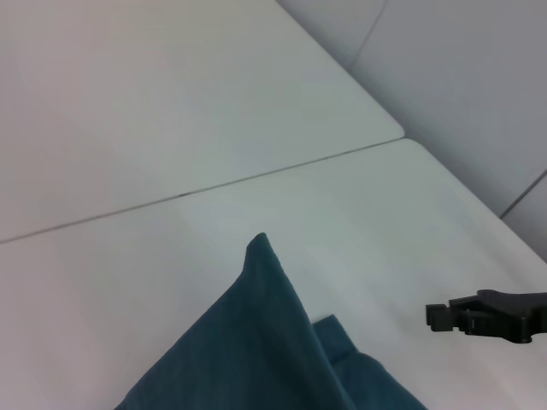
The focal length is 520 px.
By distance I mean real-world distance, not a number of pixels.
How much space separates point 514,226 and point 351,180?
299mm

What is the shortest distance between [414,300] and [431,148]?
37.3 centimetres

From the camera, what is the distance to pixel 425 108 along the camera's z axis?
0.901 m

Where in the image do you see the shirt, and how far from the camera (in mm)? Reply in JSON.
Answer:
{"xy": [256, 325], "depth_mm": 497}

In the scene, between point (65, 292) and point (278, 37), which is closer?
point (65, 292)

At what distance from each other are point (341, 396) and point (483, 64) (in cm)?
58.7

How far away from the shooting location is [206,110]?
0.726 metres

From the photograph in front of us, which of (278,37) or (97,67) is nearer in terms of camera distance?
(97,67)

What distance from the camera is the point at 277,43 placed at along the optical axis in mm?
943

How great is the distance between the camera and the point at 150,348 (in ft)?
1.502

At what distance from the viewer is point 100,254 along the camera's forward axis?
1.653ft

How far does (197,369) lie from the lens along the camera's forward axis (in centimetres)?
45.5

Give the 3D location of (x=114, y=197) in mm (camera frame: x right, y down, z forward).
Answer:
(-165, -12, 559)

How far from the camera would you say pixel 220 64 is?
2.697 ft

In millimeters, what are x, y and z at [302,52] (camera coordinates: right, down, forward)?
(64, -287, 958)

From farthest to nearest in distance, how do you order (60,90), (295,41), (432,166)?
(295,41)
(432,166)
(60,90)

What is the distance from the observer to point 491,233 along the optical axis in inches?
30.76

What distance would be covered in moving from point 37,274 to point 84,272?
0.039 m
